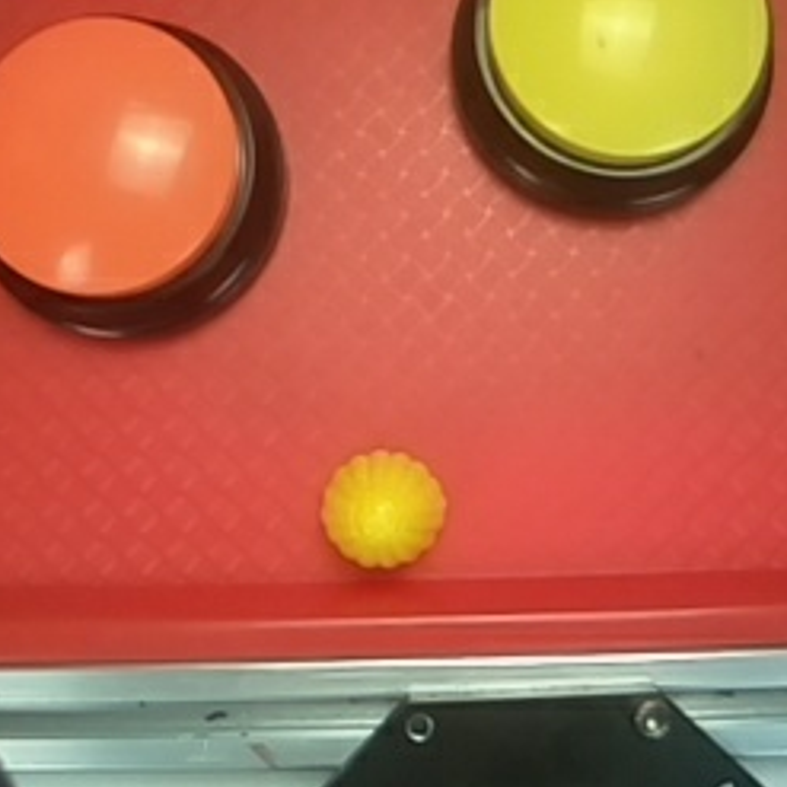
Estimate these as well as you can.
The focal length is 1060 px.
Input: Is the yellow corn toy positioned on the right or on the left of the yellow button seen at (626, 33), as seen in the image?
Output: left
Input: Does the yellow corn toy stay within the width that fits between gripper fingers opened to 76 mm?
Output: Yes.
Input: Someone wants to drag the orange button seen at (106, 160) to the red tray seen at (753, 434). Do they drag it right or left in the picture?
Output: right
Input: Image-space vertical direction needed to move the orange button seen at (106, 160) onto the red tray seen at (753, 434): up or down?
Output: down
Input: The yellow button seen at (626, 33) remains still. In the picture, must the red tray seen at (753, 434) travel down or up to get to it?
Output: up
